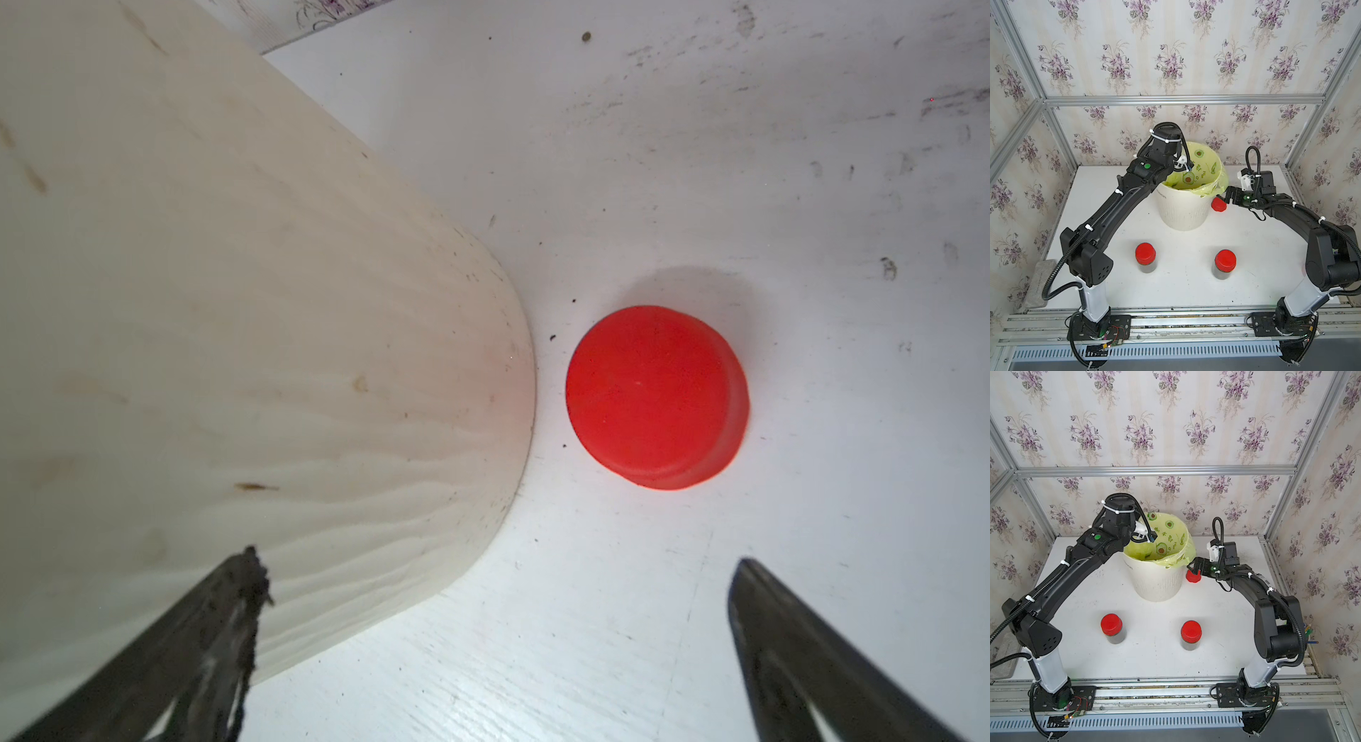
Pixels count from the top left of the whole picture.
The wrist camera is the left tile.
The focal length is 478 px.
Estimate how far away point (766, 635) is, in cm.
8.0
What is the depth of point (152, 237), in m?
0.090
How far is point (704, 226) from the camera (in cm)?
21.9
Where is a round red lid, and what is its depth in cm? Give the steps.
Position in the image: (658, 395)
Endpoints: (619, 475), (697, 319)
Apparent span = √((697 - 619)² + (475 - 319)²) = 174 px
True span ≈ 6.4 cm
Distance = focal length · true span / apparent span = 478 · 6.4 / 174 = 17.6 cm
